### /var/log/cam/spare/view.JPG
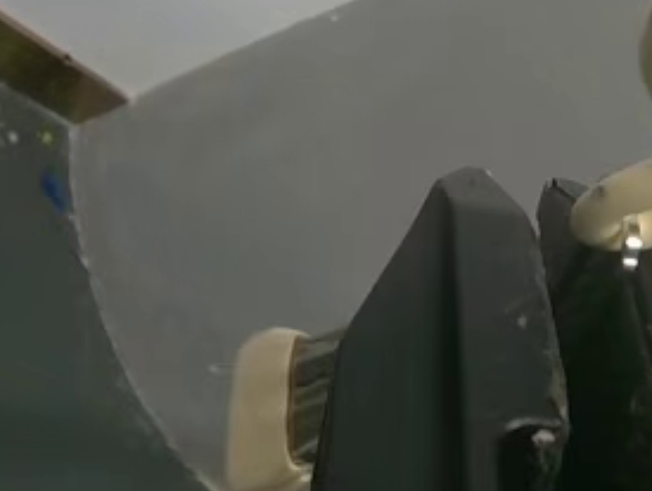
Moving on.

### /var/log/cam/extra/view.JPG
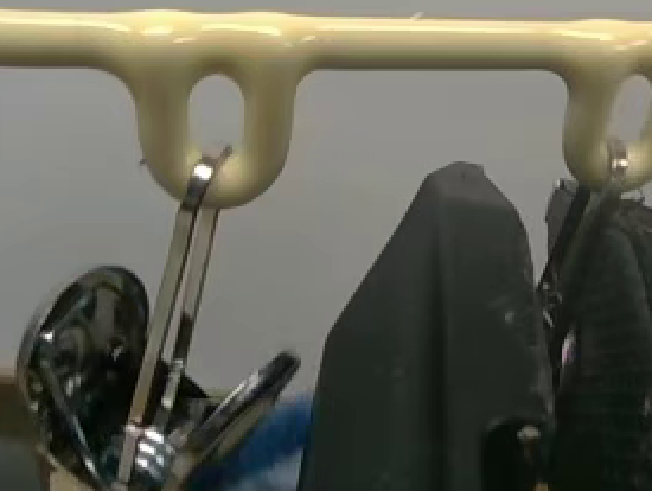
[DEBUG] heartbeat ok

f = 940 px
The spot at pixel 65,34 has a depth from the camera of 9.3 cm.
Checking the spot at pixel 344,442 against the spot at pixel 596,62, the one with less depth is the spot at pixel 344,442.
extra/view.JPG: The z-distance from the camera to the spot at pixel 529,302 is 7.4 cm.
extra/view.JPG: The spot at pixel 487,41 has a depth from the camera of 9.4 cm.
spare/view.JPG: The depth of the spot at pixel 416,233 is 8.0 cm.
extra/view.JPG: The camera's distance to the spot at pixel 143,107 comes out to 9.6 cm.
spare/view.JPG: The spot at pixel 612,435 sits 6.9 cm from the camera.
